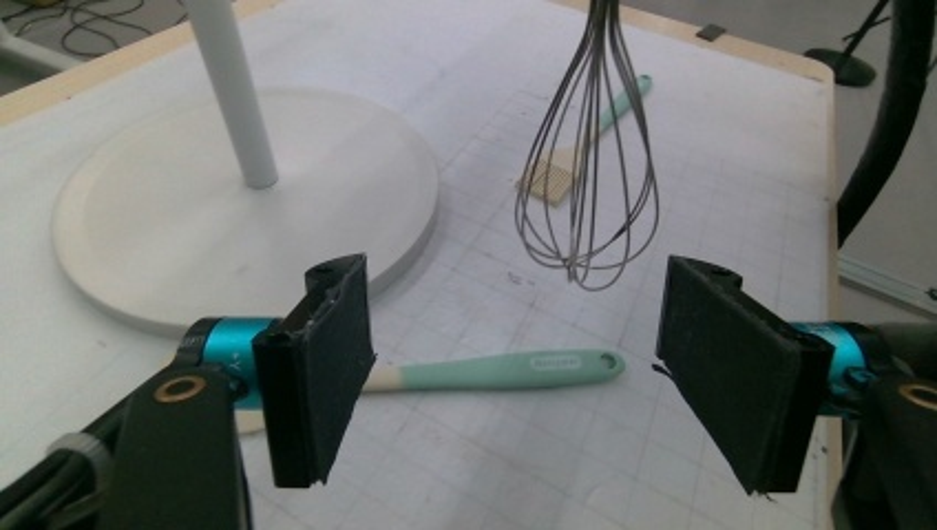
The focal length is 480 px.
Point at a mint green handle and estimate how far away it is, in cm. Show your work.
Location: (560, 367)
Edge pixels: (403, 375), (624, 366)
Size in pixels = sqrt((624 - 403)**2 + (375 - 366)**2) = 221 px
Actual size ~ 10.3 cm
Distance = focal length * actual size / size in pixels = 480 * 10.3 / 221 = 22.4 cm
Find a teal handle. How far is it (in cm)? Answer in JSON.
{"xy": [613, 113], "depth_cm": 37.0}
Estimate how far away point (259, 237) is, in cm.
25.3
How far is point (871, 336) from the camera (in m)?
0.08
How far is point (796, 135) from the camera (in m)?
0.39
